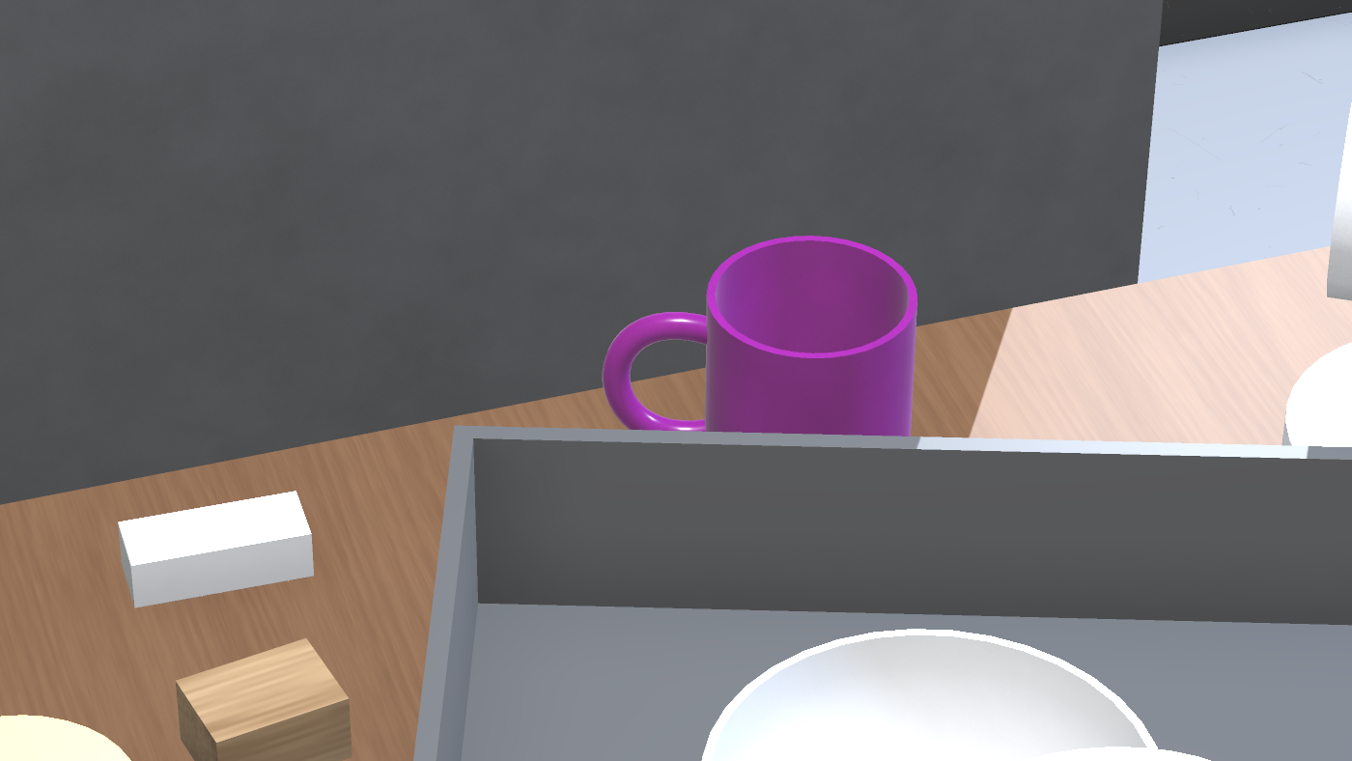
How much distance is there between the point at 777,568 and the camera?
141.6 centimetres

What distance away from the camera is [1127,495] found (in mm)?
1392

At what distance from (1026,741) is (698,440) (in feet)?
0.498

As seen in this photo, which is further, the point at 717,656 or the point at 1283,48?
the point at 1283,48

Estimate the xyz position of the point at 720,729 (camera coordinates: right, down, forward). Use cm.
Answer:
(1.4, 11.0, 129.9)

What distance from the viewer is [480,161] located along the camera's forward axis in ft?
6.166

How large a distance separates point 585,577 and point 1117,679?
185 millimetres

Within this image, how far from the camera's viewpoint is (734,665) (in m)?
1.403

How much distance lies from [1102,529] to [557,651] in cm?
19.0

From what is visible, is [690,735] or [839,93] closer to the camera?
[690,735]

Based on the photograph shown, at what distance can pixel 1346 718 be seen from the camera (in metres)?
1.384

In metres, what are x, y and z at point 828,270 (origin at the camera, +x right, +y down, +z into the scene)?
(0.054, -0.039, 1.477)

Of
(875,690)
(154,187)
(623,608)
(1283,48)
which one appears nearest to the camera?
(875,690)

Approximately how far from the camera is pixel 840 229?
6.464 ft

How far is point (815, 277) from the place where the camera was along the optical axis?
1479 millimetres

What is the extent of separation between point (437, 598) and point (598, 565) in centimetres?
11.0

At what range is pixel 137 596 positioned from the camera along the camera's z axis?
142.7 cm
